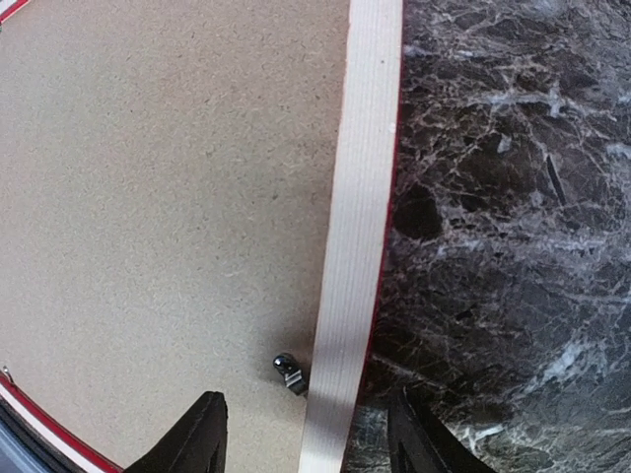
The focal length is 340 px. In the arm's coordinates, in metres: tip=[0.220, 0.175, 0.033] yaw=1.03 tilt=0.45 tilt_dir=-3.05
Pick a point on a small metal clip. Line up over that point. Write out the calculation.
Small metal clip: at (286, 364)
Where the gripper would land: (322, 380)
Gap right in the picture ≈ -0.014 m
Gap up in the picture ≈ 0.004 m
Picture right, in the arm's axes = (cos(yaw), sin(yaw)) = (cos(1.03), sin(1.03)) = (0.515, 0.857)
Picture up, in the arm's axes = (-sin(yaw), cos(yaw)) = (-0.857, 0.515)
Move = gap right × picture right + gap up × picture up = -0.014 × (0.515, 0.857) + 0.004 × (-0.857, 0.515) = (-0.011, -0.010) m
Target = tip + move = (0.220, 0.175) + (-0.011, -0.010) = (0.209, 0.165) m
Distance to move = √((-0.011)² + (-0.010)²) = 0.015 m
Already lined up (within 0.02 m)? 0.015 < 0.02, so yes
